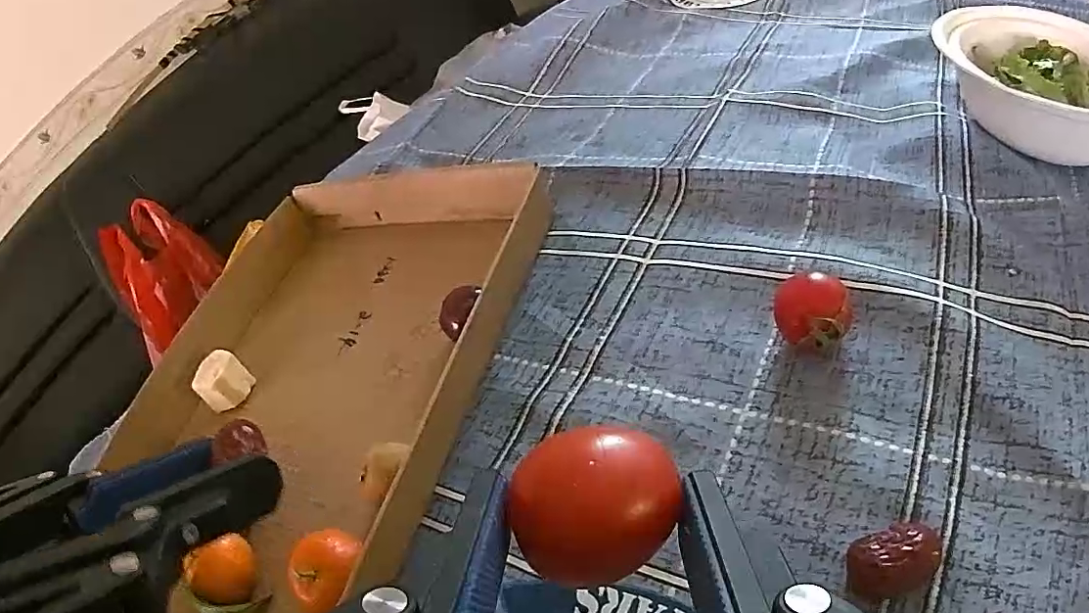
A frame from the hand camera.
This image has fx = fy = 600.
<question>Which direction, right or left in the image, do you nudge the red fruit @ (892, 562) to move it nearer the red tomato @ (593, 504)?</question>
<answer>left</answer>
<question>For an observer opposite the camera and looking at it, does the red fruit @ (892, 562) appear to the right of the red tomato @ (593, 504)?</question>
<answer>no</answer>
